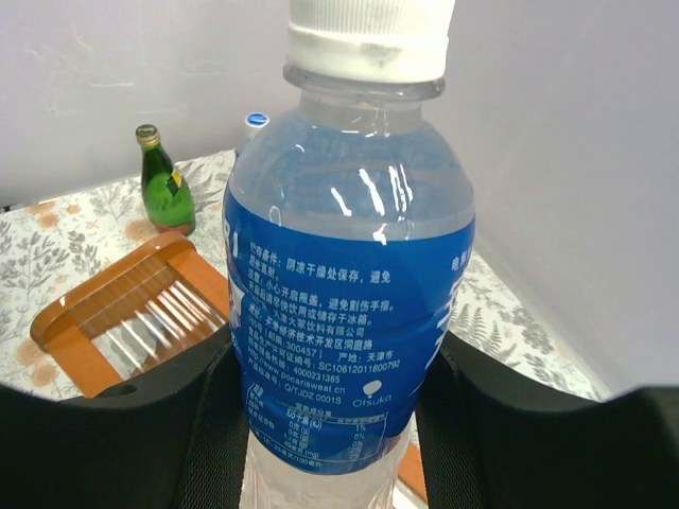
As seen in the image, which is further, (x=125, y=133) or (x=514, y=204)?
(x=125, y=133)

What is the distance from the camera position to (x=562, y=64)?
1.664 feet

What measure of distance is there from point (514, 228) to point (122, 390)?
671 millimetres

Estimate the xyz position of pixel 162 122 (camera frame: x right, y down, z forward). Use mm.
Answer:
(-306, -236, 715)

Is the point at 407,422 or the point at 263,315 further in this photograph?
the point at 407,422

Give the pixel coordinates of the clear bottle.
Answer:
(340,319)

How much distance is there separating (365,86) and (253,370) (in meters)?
0.064

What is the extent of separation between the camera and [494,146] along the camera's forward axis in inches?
25.28

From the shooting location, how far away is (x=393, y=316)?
0.079 metres

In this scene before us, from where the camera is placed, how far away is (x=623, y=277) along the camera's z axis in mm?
528

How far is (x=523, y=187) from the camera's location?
0.619m

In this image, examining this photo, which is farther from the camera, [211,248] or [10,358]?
[211,248]

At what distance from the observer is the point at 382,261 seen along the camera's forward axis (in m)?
0.074

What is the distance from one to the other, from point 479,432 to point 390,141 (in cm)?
5.5

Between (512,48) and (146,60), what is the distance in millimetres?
532

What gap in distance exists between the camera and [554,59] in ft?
1.687

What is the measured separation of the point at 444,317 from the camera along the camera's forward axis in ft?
0.294

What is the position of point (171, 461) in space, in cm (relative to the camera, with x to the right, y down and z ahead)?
(-2.7, 3.3, 6.7)
